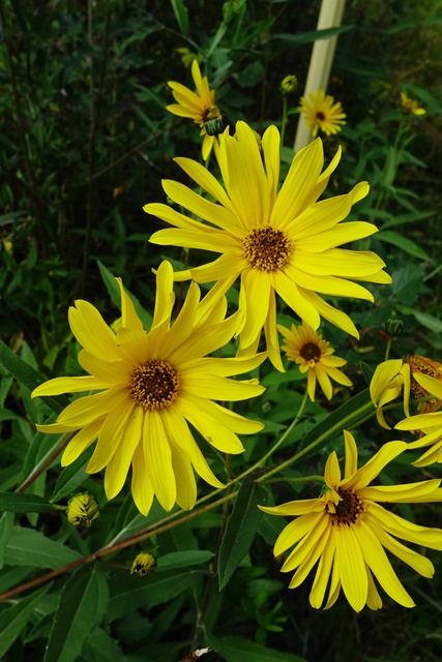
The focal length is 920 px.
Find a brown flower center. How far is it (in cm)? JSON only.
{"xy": [154, 385], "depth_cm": 33.1}
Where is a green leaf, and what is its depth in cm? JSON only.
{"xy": [240, 530], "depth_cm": 32.7}
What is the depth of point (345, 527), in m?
0.330
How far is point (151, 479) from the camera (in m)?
0.320
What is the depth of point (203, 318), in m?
0.325
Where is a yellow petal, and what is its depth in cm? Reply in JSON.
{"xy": [381, 566], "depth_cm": 32.8}
